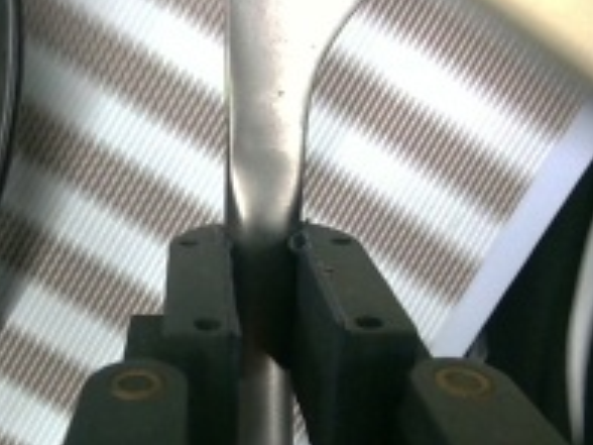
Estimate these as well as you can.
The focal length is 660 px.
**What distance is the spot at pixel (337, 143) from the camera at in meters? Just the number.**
0.156

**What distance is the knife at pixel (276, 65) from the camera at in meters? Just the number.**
0.098

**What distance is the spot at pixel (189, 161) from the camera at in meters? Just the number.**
0.150

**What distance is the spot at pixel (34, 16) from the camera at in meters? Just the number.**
0.141

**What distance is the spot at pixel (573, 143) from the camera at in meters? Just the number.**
0.168

